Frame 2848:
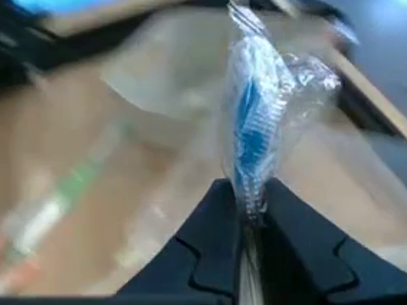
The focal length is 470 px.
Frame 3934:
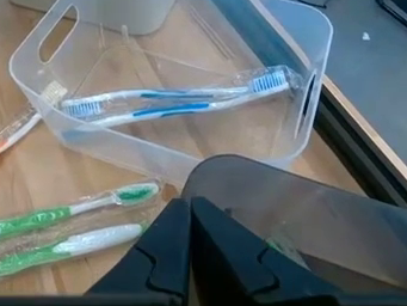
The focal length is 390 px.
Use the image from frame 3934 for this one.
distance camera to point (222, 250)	7.4 cm.
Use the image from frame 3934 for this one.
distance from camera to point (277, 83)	31.1 cm.
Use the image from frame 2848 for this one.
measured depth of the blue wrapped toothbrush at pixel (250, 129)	9.5 cm.
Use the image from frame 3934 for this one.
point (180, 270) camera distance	6.5 cm.
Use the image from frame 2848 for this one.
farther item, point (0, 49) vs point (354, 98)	Point (0, 49).
